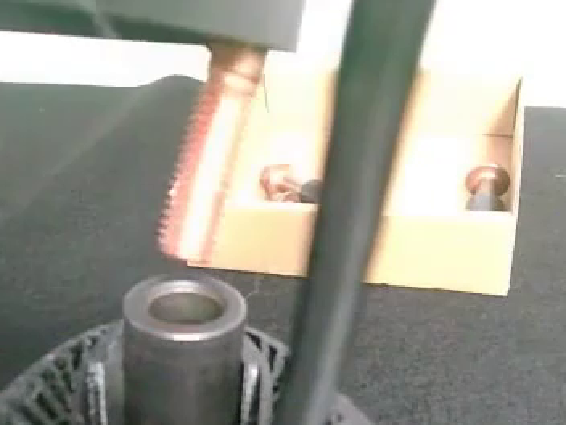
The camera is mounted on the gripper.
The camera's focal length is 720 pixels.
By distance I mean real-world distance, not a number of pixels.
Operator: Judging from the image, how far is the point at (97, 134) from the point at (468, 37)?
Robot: 0.258 m
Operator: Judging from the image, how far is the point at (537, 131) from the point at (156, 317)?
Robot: 0.382 m
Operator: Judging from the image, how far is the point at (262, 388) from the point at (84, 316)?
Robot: 0.253 m
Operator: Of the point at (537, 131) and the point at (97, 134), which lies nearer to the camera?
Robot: the point at (537, 131)
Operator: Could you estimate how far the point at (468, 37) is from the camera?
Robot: 0.463 m
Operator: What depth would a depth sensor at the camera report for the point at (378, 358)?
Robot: 0.299 m
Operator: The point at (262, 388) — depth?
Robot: 0.112 m
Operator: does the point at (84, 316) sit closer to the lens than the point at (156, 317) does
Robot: no
